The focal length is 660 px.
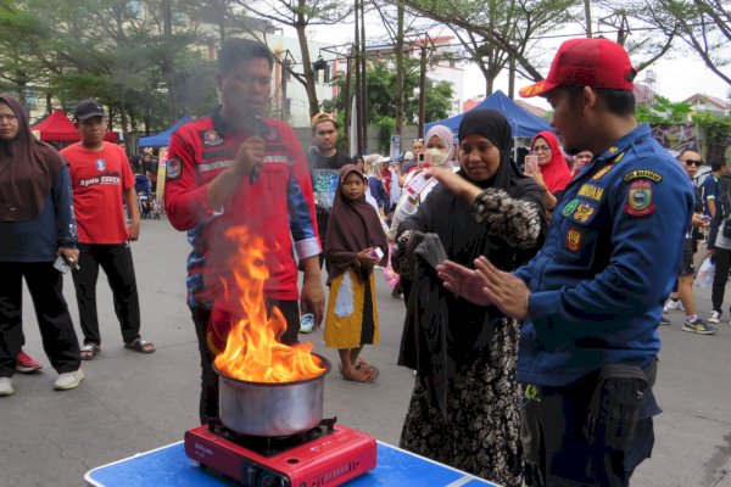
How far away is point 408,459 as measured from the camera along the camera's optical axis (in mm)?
2029

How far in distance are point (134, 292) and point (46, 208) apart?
3.76ft

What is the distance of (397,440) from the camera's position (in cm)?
380

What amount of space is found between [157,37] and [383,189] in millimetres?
9114

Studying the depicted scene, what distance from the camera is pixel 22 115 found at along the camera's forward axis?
13.9ft

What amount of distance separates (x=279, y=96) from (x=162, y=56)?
0.50 metres

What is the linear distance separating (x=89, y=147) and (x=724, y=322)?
6.53 metres

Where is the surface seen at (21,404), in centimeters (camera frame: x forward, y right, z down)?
(416, -219, 103)

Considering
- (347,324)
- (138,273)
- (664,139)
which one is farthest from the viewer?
(664,139)

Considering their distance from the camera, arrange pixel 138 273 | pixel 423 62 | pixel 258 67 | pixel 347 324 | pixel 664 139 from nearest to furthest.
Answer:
pixel 258 67, pixel 347 324, pixel 138 273, pixel 664 139, pixel 423 62

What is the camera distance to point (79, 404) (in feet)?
13.8

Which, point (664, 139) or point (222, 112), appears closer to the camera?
point (222, 112)

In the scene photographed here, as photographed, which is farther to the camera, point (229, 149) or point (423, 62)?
point (423, 62)

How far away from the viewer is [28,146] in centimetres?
429

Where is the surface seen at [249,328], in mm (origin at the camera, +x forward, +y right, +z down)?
(2193, -390, 284)

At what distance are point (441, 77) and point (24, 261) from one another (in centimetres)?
6912

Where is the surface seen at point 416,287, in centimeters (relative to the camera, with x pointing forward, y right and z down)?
(257, 20, 17)

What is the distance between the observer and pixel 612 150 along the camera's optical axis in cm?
180

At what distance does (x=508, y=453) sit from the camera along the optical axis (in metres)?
2.64

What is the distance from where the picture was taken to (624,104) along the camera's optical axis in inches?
71.5

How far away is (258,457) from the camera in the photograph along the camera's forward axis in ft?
5.75

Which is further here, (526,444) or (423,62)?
(423,62)

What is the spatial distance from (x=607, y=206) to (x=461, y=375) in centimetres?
114
